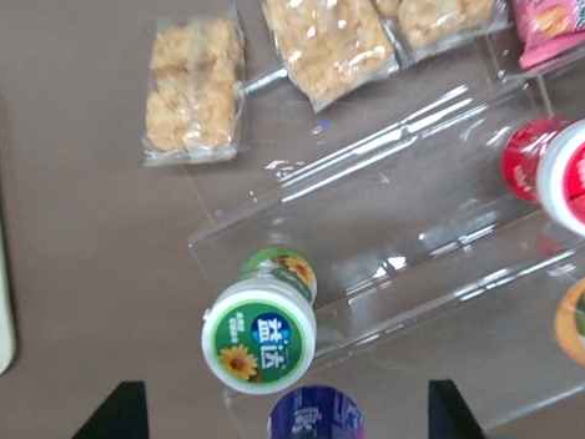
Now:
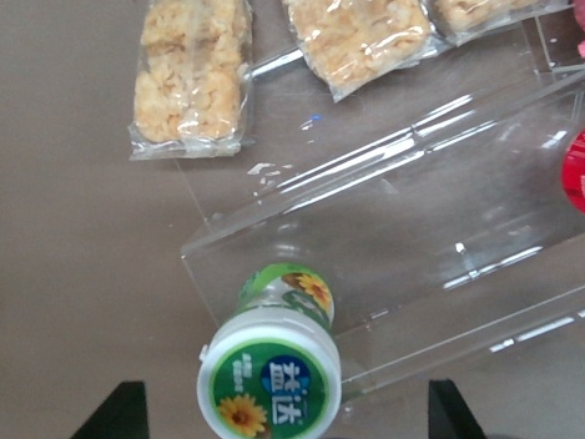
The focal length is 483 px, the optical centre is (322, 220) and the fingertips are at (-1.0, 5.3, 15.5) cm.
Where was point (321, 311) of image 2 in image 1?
[302, 284]
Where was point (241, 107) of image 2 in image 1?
[236, 119]
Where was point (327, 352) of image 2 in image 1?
[303, 311]
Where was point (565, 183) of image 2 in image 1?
[505, 174]
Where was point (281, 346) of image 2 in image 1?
[266, 305]
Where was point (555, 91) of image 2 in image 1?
[495, 97]
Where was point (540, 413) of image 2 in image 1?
[484, 360]
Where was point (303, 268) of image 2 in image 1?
[289, 252]
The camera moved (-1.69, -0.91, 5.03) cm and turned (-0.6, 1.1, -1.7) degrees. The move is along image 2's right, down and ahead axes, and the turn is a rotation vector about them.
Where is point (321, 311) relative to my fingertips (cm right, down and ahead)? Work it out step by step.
Match in image 1: (302, 284)
Lens distortion: small
Corrected for the turn = (302, 284) rotated by (0.6, -1.1, 1.7) degrees = (291, 278)
Disparity in y = 278 − 311 = -33 px
Pixels from centre = 278 − 220 = 58 px
Depth = (focal length × move down − pixels from centre × move ahead) / disparity = (483 × (-0.91) − 58 × 5.03) / (-33) = (-439.53 − 291.74) / (-33) = -731.27 / (-33) = 22.2 cm
Right of the camera = (x − centre x) × depth / focal length = (321 − 322) × 22.2 / 483 = 0.0 cm
Down from the camera = (y − centre y) × depth / focal length = (311 − 220) × 22.2 / 483 = 4.2 cm
From the fingertips = (right, down, depth) − fingertips = (0.0, 4.2, 22.2) − (-1.0, 5.3, 15.5) = (1.0, -1.1, 6.7) cm
Would the fingertips close on that exact spot? no
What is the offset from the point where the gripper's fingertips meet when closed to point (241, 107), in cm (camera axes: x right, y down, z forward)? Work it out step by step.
Match in image 1: (236, 119)
Lens distortion: small
Corrected for the turn = (236, 119) rotated by (0.6, -1.1, 1.7) degrees = (229, 111)
Disparity in x = 229 − 241 = -12 px
Pixels from centre = 229 − 322 = -93 px
Depth = (focal length × move right − pixels from centre × move ahead) / disparity = (483 × (-1.69) − (-93) × 5.03) / (-12) = (-816.27 − (-467.79)) / (-12) = -348.48 / (-12) = 29.0 cm
Right of the camera = (x − centre x) × depth / focal length = (241 − 322) × 29.0 / 483 = -4.9 cm
Down from the camera = (y − centre y) × depth / focal length = (107 − 220) × 29.0 / 483 = -6.8 cm
From the fingertips = (right, down, depth) − fingertips = (-4.9, -6.8, 29.0) − (-1.0, 5.3, 15.5) = (-3.9, -12.1, 13.5) cm
Would the fingertips close on that exact spot? no
